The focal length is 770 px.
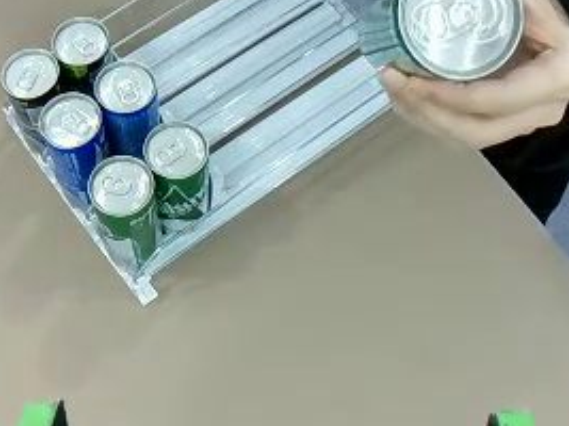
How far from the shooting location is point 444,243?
0.743 metres

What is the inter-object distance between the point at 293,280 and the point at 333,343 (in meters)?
0.071

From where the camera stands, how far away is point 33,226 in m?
0.713

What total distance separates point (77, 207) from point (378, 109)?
32.0cm

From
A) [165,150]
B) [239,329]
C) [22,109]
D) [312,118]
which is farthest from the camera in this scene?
[312,118]

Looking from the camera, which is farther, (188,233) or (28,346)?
(188,233)

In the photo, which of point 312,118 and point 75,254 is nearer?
point 75,254

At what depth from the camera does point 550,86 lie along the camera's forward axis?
39.2cm

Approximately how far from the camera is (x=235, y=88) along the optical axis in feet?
2.562

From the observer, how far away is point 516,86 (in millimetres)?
387

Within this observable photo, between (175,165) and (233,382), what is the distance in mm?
209

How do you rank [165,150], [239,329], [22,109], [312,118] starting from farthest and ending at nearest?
[312,118], [239,329], [22,109], [165,150]

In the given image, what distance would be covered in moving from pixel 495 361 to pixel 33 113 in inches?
19.09

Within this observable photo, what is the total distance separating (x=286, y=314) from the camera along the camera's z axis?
70.4 cm

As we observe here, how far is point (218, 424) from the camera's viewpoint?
661 millimetres

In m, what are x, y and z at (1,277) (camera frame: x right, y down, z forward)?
(-0.268, 0.062, 0.692)

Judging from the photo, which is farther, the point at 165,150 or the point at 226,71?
the point at 226,71

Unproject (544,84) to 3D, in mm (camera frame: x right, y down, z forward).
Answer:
(139, -69, 391)

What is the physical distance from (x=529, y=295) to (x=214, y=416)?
12.91 inches

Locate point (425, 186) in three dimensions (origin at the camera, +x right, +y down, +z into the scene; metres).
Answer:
(0.142, -0.027, 0.764)

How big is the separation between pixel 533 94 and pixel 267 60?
44.5cm

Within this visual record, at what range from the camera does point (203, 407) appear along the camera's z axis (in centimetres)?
66.6

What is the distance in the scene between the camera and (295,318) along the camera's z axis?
0.702 m
